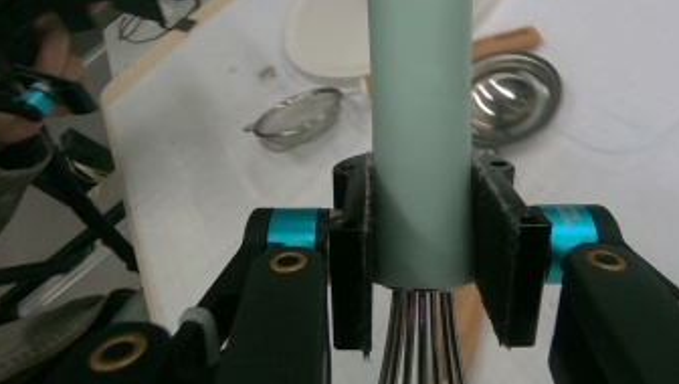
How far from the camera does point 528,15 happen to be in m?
0.293

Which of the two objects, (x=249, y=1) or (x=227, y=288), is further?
(x=249, y=1)

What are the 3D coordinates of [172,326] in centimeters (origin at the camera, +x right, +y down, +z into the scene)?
(-11.0, 8.9, 30.3)

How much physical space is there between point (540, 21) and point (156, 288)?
0.331m

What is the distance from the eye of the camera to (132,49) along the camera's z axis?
2.072 m

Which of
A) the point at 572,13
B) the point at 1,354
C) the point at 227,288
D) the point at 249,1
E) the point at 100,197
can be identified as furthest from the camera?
the point at 100,197

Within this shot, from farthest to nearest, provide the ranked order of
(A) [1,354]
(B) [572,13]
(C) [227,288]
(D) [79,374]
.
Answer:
(A) [1,354], (B) [572,13], (C) [227,288], (D) [79,374]

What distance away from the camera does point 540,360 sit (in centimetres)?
18.8

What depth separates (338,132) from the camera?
32.3cm

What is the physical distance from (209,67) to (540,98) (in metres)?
0.349

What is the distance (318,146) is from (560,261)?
26.0 cm

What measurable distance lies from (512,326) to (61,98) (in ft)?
0.894

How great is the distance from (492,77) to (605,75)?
0.064m

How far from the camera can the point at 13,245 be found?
6.066 feet

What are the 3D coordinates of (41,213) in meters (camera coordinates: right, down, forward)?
(-1.210, 0.084, 1.880)

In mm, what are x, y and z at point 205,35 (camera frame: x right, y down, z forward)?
(-156, -183, 517)

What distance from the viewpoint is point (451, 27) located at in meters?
0.087

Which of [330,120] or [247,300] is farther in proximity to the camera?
[330,120]

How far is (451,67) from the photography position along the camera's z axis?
0.088 meters

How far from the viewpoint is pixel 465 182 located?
0.093 metres

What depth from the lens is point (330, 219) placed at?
82 mm

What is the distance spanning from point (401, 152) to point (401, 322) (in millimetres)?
35

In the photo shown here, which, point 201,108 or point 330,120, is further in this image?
point 201,108
